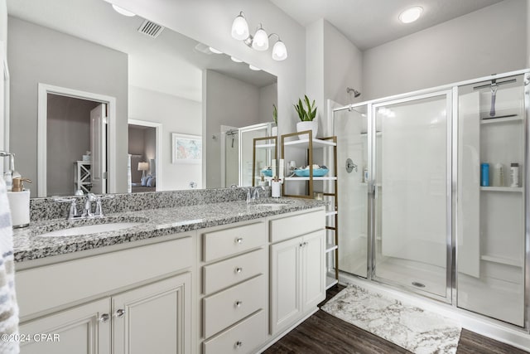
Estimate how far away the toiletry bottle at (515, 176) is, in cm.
168.9
